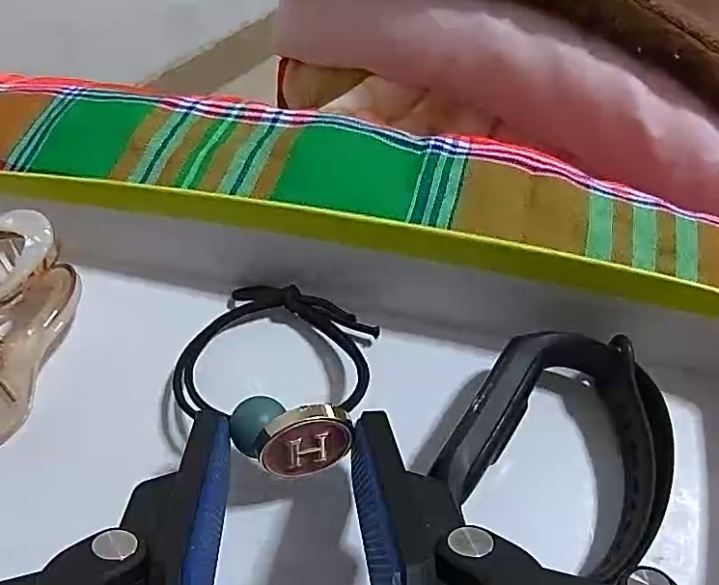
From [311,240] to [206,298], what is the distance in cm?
4.0

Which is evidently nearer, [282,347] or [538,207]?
[282,347]

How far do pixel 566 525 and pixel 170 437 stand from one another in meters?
0.101

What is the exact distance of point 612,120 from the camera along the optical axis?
0.272m

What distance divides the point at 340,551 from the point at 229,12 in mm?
1088

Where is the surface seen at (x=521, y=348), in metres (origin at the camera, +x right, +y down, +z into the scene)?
(0.038, 0.013, 0.136)

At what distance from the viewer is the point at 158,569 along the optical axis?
2.92 inches

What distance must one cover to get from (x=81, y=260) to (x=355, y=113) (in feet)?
0.725

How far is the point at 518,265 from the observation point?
14.1 cm

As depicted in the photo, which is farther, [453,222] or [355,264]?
[453,222]

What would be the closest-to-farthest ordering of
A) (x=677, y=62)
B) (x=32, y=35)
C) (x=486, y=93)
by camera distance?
(x=677, y=62)
(x=486, y=93)
(x=32, y=35)

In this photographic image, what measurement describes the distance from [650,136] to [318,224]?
20.6 centimetres

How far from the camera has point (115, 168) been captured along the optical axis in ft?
0.665

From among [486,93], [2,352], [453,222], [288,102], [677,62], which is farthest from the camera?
[288,102]

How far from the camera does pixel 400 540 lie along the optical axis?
8.4 centimetres

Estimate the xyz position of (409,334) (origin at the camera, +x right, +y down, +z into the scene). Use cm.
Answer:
(1.4, 1.1, 16.1)

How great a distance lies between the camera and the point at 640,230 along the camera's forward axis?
7.02 inches

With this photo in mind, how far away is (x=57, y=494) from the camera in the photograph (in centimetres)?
13.3

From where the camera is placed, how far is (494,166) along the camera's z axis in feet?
0.637

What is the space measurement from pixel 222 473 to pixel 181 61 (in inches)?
40.95

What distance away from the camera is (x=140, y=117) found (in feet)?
0.711

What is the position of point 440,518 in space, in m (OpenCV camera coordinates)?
(0.014, 0.036, 0.090)
